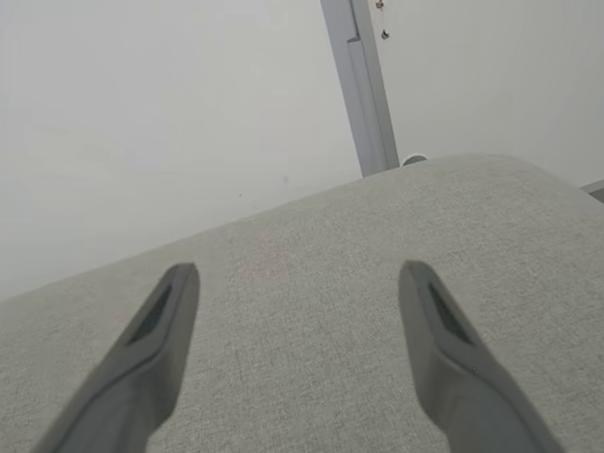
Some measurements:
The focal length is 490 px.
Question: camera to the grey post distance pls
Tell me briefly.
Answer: Close to 609 millimeters.

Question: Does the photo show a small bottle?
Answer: no

